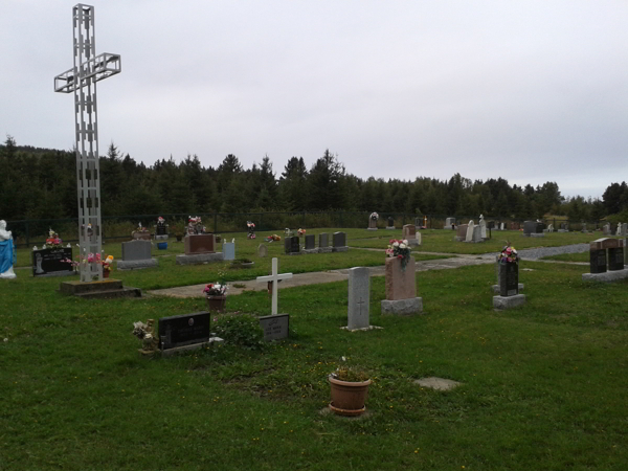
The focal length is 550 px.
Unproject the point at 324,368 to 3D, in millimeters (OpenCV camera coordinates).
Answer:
(145, 1760, 7258)

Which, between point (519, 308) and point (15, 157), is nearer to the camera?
point (519, 308)

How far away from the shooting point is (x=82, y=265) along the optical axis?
12.5 meters

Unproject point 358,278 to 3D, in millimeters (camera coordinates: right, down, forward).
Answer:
(794, 775, 9820)

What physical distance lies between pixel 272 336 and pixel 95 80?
283 inches

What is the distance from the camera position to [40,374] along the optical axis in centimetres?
689

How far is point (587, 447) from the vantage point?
16.4 ft

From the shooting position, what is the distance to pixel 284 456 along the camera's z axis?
15.8ft

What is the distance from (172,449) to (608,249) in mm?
14051

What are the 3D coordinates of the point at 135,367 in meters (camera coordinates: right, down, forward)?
(-2.34, 1.74, 7.23)

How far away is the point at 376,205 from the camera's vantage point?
64875 mm

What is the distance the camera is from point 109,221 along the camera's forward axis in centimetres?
3712

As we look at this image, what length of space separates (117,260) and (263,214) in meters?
22.1

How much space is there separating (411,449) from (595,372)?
3655mm

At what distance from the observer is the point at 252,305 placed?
38.1ft

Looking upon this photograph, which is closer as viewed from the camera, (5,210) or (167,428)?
(167,428)

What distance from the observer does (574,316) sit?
35.5 ft

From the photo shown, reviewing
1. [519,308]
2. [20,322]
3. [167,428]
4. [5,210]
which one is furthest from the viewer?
[5,210]

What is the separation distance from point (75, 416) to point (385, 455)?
317 centimetres

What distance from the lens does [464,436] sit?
5.20 meters

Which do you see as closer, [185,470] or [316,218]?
[185,470]

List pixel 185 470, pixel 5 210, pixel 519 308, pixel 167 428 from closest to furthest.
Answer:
pixel 185 470 → pixel 167 428 → pixel 519 308 → pixel 5 210

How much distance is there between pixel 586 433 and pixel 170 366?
4956mm
